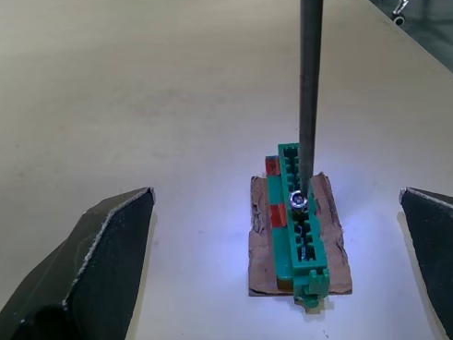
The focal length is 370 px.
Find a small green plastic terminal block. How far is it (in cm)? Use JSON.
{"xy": [298, 245], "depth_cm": 9.4}
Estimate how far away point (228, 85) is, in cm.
16.6
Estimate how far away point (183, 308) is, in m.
0.10
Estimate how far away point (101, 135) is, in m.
0.15
